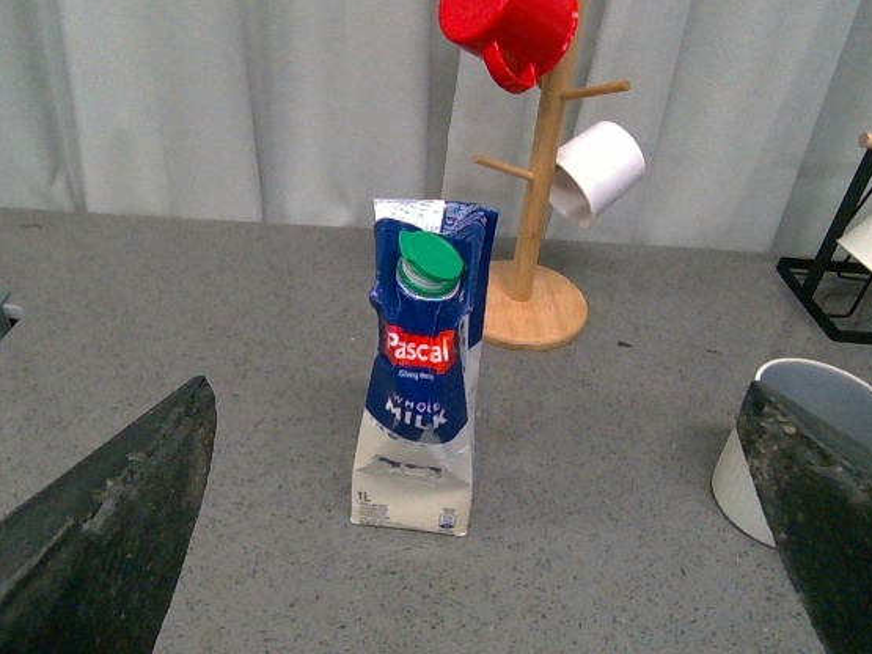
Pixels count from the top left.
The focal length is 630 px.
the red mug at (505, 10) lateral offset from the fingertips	right by 4.6cm
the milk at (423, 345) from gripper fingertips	19.6cm
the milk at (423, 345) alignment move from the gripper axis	left by 0.6cm and down by 10.6cm
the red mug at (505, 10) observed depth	38.5cm
